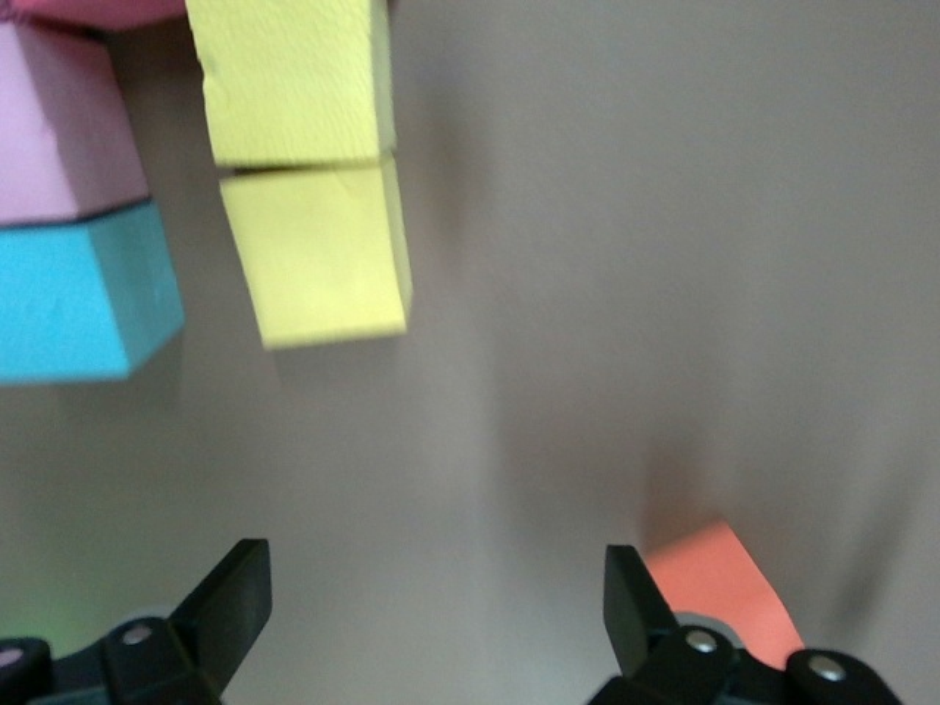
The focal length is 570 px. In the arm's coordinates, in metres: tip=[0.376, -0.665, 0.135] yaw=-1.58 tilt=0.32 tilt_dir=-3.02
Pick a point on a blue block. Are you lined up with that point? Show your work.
Blue block: pixel (81, 301)
Spot straight below the gripper: (441, 369)
Offset right in the picture ~ -0.136 m
Offset up in the picture ~ 0.060 m
Picture right, in the arm's axes = (cos(yaw), sin(yaw)) = (cos(-1.58), sin(-1.58)) = (-0.009, -1.000)
Picture up, in the arm's axes = (-sin(yaw), cos(yaw)) = (1.000, -0.009)
Move = offset right * picture right + offset up * picture up = -0.136 * (-0.009, -1.000) + 0.060 * (1.000, -0.009) = (0.061, 0.135) m
New position = tip + move = (0.376, -0.665) + (0.061, 0.135) = (0.437, -0.530) m
Distance to move = sqrt(0.061**2 + 0.135**2) = 0.148 m
Lined up (within 0.02 m)? 0.148 >= 0.02, so no
